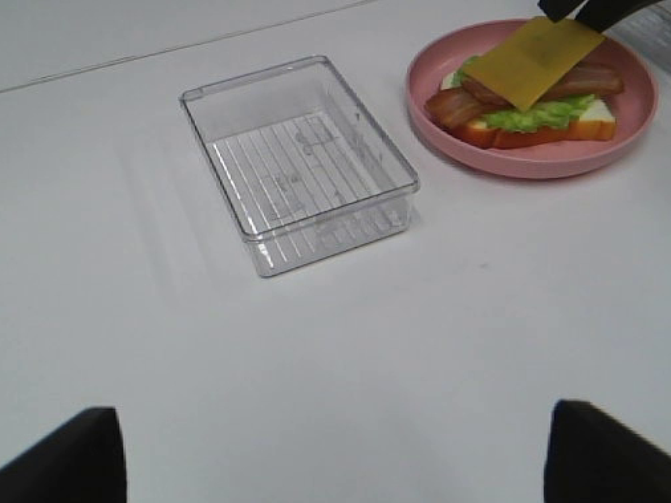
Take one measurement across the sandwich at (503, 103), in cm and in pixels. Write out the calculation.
True span ≈ 14.7 cm
Edge pixels: (427, 101), (607, 107)
Apparent span = √((607 - 427)² + (107 - 101)²) = 180 px
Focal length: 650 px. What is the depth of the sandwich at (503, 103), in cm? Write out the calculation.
Distance from the camera = focal length · true span / apparent span = 650 · 14.7 / 180 = 53.1 cm
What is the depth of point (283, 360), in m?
0.426
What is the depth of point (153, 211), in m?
0.524
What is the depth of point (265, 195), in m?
0.531
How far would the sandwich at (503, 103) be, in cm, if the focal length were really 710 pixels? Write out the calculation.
Distance from the camera = focal length · true span / apparent span = 710 · 14.7 / 180 = 58.0 cm
